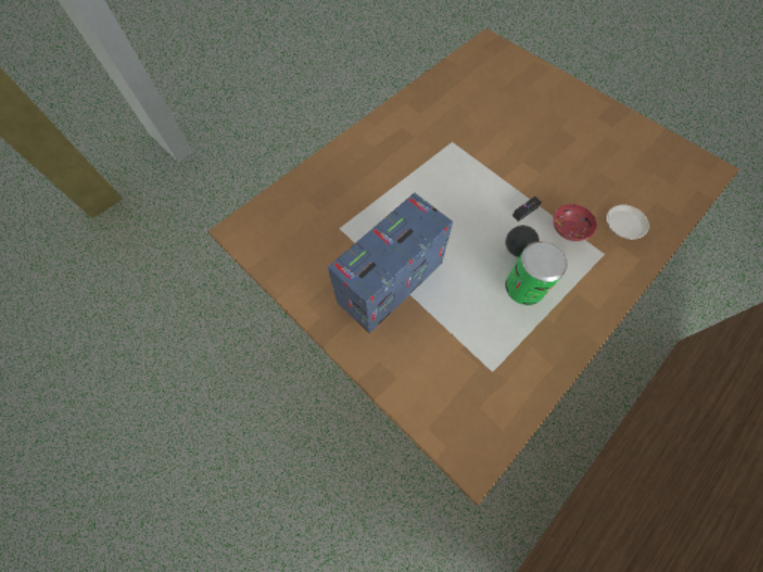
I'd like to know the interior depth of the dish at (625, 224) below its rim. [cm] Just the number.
1.0

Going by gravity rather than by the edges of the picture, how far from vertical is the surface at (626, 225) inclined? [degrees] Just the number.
89

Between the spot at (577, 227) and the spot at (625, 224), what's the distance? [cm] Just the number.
9.9

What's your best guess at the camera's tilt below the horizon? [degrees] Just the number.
65

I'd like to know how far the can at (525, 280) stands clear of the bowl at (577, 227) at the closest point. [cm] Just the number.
8.8

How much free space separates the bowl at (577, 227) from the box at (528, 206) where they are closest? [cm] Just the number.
3.5

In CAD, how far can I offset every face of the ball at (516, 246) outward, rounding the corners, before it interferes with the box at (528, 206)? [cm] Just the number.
3.6

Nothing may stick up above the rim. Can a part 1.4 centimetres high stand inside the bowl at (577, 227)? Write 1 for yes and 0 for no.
1

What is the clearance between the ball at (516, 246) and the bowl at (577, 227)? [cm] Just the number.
4.5

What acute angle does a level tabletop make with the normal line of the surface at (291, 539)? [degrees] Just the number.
90

